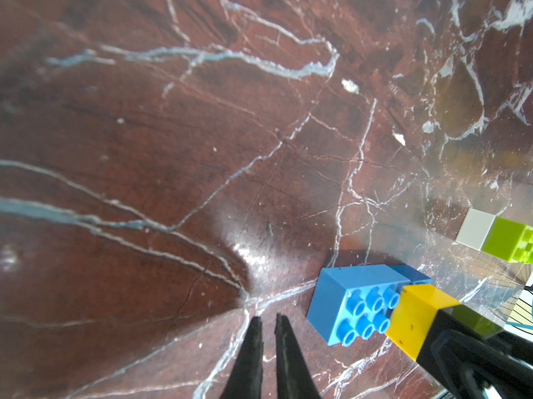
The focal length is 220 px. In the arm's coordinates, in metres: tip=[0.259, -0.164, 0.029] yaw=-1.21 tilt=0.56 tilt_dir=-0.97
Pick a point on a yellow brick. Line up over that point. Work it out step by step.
Yellow brick: at (423, 300)
Where the gripper would land: (252, 301)
Offset right in the picture ≈ 0.100 m
Offset up in the picture ≈ -0.023 m
Picture right, in the arm's axes = (cos(yaw), sin(yaw)) = (cos(-1.21), sin(-1.21)) = (0.353, -0.936)
Picture up, in the arm's axes = (-sin(yaw), cos(yaw)) = (0.936, 0.353)
Move = offset right · picture right + offset up · picture up = 0.100 · (0.353, -0.936) + (-0.023) · (0.936, 0.353) = (0.014, -0.102) m
Goal = tip + move = (0.259, -0.164) + (0.014, -0.102) = (0.273, -0.266) m
Distance to move = √(0.014² + (-0.102)²) = 0.103 m
Lined up before moving (within 0.02 m)? 0.103 ≥ 0.02, so no
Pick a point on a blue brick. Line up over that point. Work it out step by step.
Blue brick: at (361, 288)
Where the gripper would land: (252, 301)
Offset right in the picture ≈ 0.055 m
Offset up in the picture ≈ -0.004 m
Picture right, in the arm's axes = (cos(yaw), sin(yaw)) = (cos(-1.21), sin(-1.21)) = (0.353, -0.936)
Picture up, in the arm's axes = (-sin(yaw), cos(yaw)) = (0.936, 0.353)
Move = offset right · picture right + offset up · picture up = 0.055 · (0.353, -0.936) + (-0.004) · (0.936, 0.353) = (0.016, -0.053) m
Goal = tip + move = (0.259, -0.164) + (0.016, -0.053) = (0.275, -0.217) m
Distance to move = √(0.016² + (-0.053)²) = 0.055 m
Lined up before moving (within 0.02 m)? 0.055 ≥ 0.02, so no
